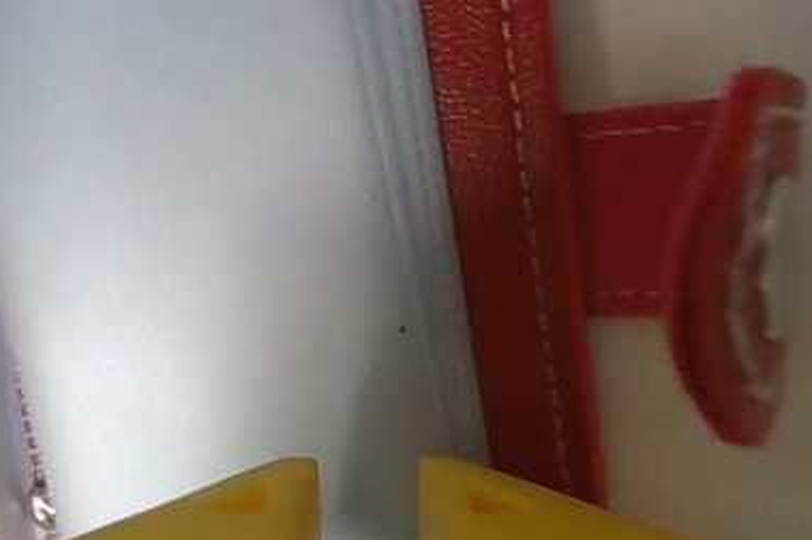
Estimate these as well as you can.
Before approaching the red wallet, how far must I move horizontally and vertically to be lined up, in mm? 25 millimetres to the right, 34 millimetres up.
